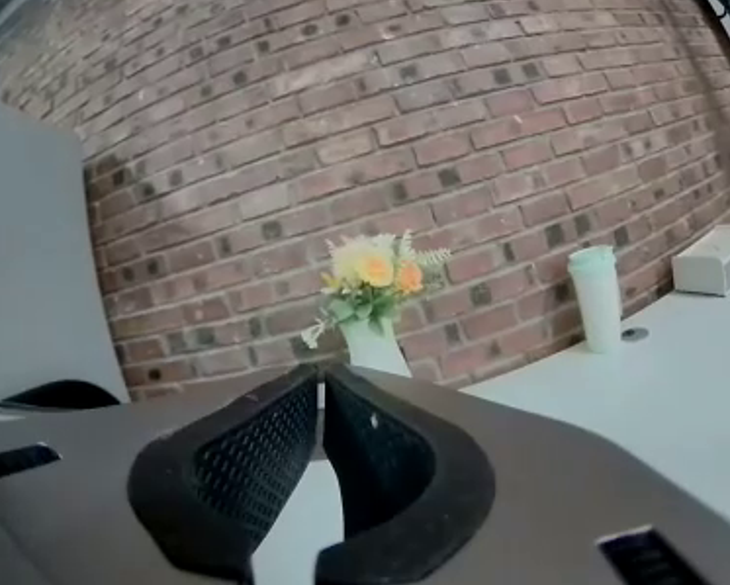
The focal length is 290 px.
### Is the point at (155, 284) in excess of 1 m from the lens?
No.

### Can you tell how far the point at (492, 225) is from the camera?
56.1 cm.

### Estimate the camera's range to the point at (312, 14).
47.0 cm.

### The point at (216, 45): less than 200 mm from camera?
No.

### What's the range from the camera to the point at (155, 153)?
51.0 cm.

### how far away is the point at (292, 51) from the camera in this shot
48.5 cm.

